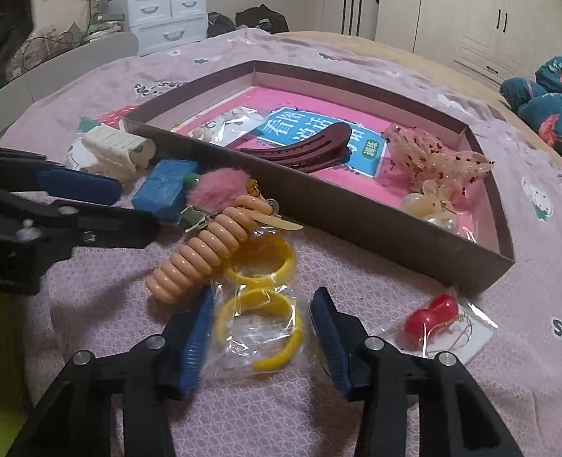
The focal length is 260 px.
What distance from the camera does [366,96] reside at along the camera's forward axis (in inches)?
11.10

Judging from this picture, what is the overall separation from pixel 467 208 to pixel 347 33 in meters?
3.360

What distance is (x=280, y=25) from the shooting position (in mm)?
1770

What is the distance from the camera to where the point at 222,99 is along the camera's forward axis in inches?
11.28

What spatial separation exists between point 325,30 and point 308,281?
11.772ft

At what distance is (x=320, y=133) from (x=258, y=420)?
20.4 centimetres

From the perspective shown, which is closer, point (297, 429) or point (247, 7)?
point (297, 429)

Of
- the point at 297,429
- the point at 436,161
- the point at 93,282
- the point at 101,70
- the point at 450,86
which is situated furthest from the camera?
the point at 450,86

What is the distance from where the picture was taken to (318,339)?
10.4cm

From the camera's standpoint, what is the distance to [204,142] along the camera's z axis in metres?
0.146

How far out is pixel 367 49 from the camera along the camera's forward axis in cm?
82.6

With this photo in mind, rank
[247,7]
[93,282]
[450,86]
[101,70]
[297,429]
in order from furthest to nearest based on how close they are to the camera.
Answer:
1. [247,7]
2. [450,86]
3. [101,70]
4. [93,282]
5. [297,429]

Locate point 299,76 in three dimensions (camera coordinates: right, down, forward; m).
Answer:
(0.027, -0.203, 0.303)

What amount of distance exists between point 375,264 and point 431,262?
34mm

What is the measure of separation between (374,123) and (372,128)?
0.019m

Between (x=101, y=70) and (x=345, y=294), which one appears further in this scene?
(x=101, y=70)

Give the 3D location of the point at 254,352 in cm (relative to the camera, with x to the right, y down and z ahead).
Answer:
(-1.1, 5.2, 9.9)

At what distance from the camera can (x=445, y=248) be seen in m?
0.119

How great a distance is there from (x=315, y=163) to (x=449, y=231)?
0.115 m

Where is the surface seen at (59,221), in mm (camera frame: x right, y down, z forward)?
(-76, -2, 64)

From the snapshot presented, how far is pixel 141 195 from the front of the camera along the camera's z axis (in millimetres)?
131

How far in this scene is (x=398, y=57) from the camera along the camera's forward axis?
838mm

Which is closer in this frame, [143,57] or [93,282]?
[93,282]
